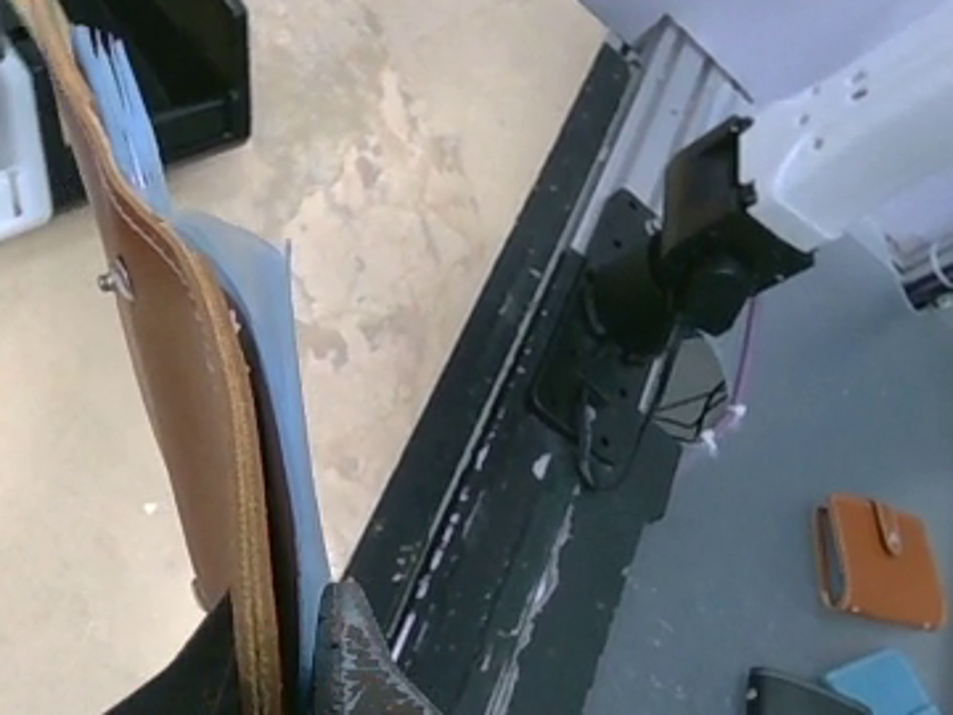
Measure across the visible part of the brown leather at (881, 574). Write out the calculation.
Actual span ≈ 8.1 cm
Edge pixels: (881, 501), (881, 620)
Span in the image = 620 - 501 = 119 px
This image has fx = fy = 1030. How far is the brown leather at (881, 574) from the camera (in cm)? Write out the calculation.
Distance = focal length * actual span / span in the image = 1030 * 8.1 / 119 = 70.1 cm
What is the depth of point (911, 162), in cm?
46.0
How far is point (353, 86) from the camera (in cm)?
61.7
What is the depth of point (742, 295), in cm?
54.2
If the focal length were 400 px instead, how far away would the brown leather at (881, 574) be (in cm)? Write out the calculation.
Distance = focal length * actual span / span in the image = 400 * 8.1 / 119 = 27.2 cm
